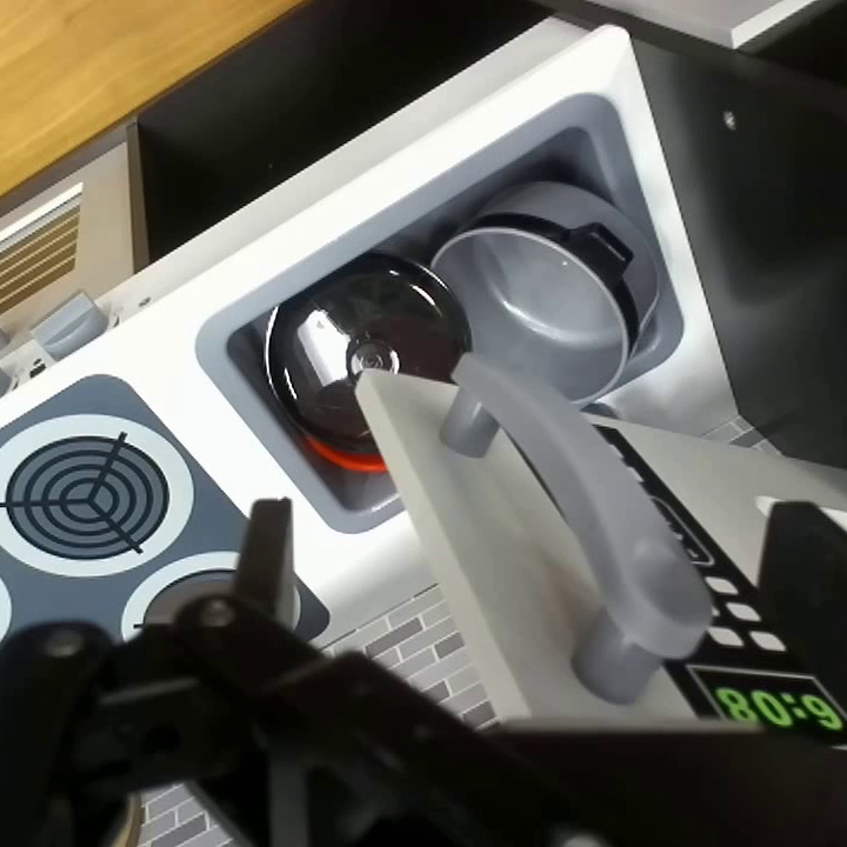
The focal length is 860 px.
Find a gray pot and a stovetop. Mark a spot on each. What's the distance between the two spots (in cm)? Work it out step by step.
Gray pot: at (552, 304), depth ~ 57.1 cm
Stovetop: at (71, 525), depth ~ 51.0 cm
Offset in the image plane ~ 32.8 cm
Depth offset = 57.1 - 51.0 = 6.1 cm
Total distance = sqrt(offset in the image plane**2 + depth offset**2) = sqrt(32.8**2 + 6.1**2) = 33.4 cm
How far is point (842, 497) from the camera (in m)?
0.279
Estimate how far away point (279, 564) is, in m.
0.132
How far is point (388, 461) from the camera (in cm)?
21.4
